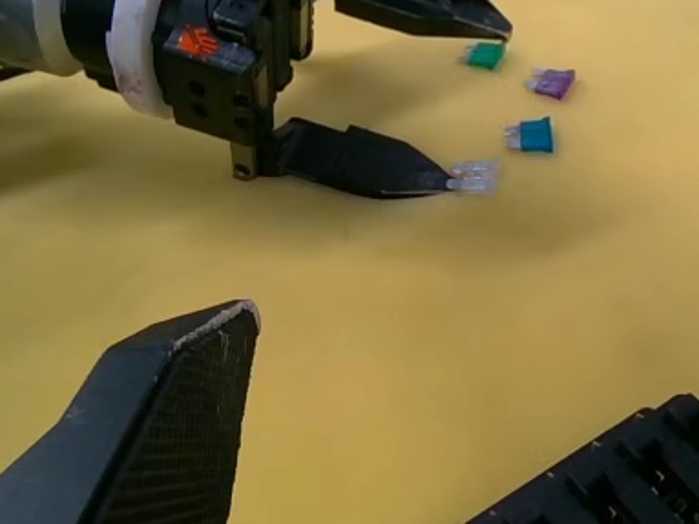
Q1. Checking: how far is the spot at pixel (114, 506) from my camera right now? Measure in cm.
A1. about 6.3 cm

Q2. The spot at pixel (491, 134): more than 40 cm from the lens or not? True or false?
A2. false

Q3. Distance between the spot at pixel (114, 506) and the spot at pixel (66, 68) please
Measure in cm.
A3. about 23.5 cm

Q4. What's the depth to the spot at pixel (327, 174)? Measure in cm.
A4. about 26.9 cm

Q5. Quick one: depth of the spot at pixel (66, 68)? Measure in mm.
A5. about 265 mm

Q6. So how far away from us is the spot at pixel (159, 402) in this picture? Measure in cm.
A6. about 7.2 cm

